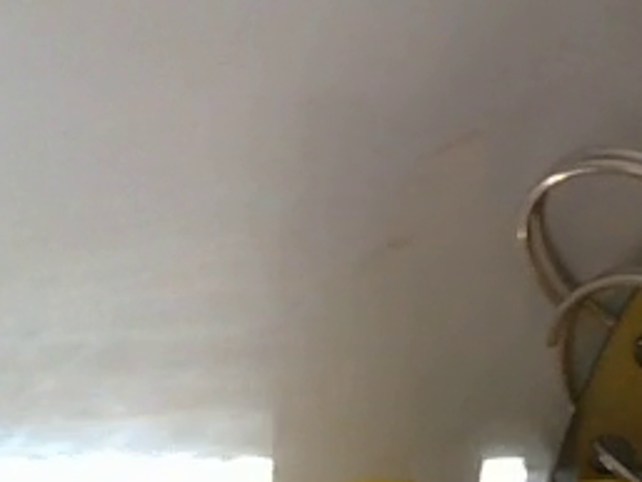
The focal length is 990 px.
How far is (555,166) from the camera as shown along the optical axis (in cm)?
8.3

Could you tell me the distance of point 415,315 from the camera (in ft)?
0.299

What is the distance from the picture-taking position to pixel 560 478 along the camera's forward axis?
93 mm

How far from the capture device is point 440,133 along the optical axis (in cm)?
8.5

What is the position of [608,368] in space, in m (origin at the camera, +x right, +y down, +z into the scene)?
(0.026, 0.012, 0.087)

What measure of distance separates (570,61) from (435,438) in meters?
0.038

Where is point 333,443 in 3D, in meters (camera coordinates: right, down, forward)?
(0.002, 0.020, 0.099)

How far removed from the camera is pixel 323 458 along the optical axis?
0.100 metres

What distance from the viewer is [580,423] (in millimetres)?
90

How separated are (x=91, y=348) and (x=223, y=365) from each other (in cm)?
1.3

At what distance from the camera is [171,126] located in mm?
90

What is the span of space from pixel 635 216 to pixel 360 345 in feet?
0.094

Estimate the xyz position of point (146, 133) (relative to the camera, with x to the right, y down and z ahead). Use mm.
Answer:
(-15, -10, 91)

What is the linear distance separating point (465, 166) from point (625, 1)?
0.065ft

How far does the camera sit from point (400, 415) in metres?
0.095

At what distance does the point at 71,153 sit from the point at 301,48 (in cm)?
2.4

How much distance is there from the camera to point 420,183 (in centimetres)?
8.7
